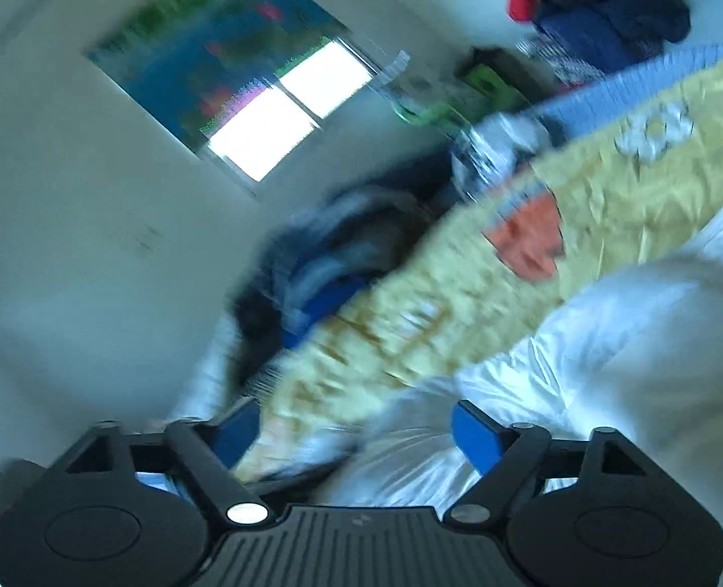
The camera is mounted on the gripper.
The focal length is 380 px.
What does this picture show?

A tilted view from a gripper over a bed with a yellow patterned cover and white bedding, with piles of clothes along the far side and a partly covered window in the wall.

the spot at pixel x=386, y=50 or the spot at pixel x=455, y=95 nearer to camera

The spot at pixel x=455, y=95.

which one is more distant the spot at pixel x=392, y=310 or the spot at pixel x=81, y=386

The spot at pixel x=81, y=386.

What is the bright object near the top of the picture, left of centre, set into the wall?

A window

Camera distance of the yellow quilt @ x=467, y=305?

0.35 metres.

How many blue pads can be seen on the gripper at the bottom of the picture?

There are two blue pads on the gripper.

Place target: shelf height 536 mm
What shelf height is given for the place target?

536 mm

